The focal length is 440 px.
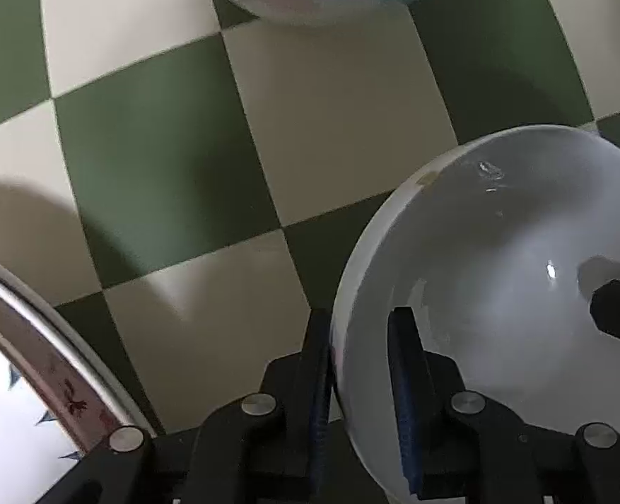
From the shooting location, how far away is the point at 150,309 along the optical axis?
0.155 m

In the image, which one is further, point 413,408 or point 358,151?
point 358,151

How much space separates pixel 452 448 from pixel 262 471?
0.034m

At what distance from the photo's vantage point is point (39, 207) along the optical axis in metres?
0.148

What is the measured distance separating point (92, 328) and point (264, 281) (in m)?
0.072

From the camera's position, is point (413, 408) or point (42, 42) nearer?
point (413, 408)

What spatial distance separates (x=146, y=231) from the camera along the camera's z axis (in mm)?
152

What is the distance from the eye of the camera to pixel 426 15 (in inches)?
5.91

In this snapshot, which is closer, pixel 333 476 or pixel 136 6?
pixel 136 6

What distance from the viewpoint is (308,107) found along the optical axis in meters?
0.151

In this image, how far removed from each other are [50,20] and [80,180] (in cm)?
7.1

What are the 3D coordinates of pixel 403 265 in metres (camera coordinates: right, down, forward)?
(0.029, 0.004, 0.133)

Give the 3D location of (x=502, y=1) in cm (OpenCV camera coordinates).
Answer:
(8.2, -10.8, 15.1)

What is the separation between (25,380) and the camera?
0.356 feet

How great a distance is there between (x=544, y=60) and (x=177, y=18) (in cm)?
15.5

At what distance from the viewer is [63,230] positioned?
0.491 feet

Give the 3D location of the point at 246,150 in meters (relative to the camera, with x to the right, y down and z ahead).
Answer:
(-0.023, -0.036, 0.152)

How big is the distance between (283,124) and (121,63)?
0.227 ft

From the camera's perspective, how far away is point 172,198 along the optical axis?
15.2cm

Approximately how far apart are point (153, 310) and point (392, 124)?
0.372ft

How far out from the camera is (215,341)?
0.520 ft
